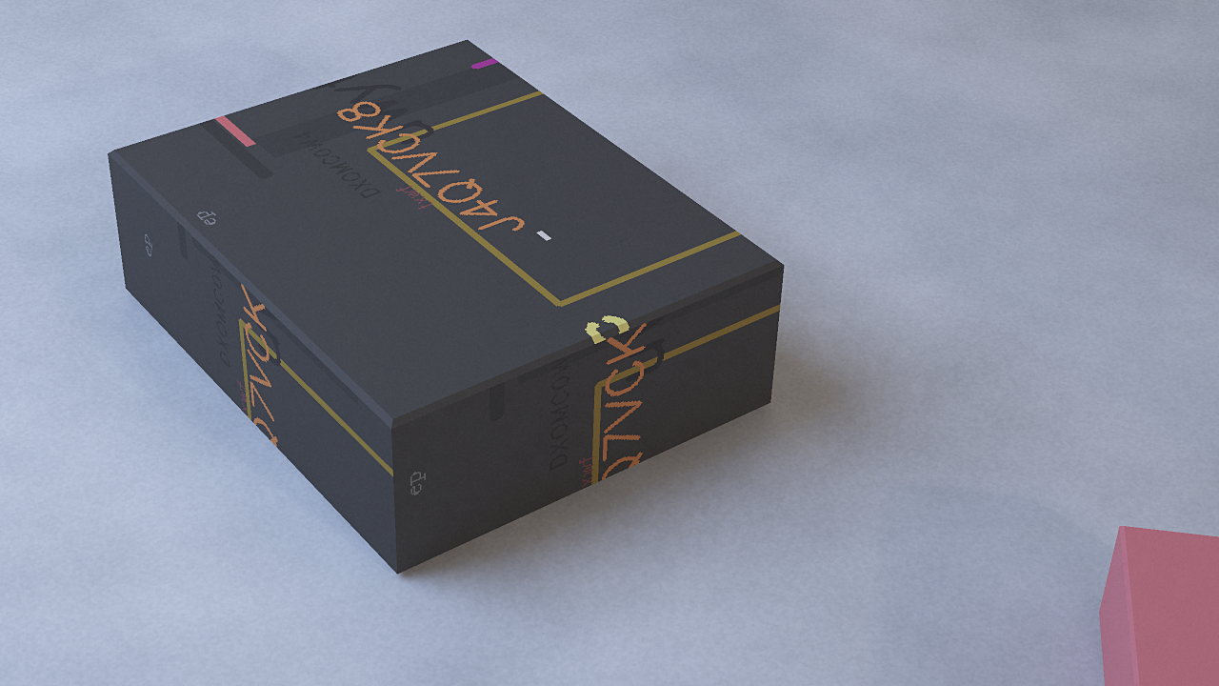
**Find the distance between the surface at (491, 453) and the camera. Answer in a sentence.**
The surface at (491, 453) has a depth from the camera of 28.0 cm.

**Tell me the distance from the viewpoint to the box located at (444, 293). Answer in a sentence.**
Seen from the camera, the box located at (444, 293) lies at a depth of 28.9 cm.

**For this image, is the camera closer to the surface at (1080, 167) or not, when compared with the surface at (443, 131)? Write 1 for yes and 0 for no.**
0

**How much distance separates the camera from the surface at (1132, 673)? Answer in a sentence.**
Measured from the camera, the surface at (1132, 673) is 24.8 cm away.

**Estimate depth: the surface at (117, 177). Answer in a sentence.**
Measured from the camera, the surface at (117, 177) is 31.8 cm away.

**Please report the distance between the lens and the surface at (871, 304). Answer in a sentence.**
The distance from the camera to the surface at (871, 304) is 33.8 cm.

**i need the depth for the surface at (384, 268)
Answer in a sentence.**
The distance between the camera and the surface at (384, 268) comes out to 29.4 cm.

